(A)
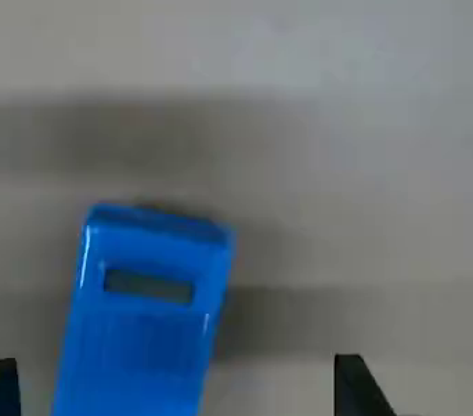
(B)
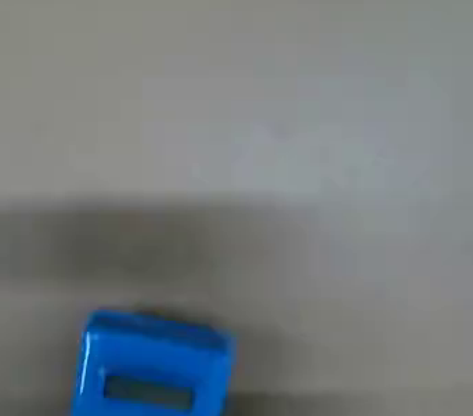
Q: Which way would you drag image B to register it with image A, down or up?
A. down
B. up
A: B.
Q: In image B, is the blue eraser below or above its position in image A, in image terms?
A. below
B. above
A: A.
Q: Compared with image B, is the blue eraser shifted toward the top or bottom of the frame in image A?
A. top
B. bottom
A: A.
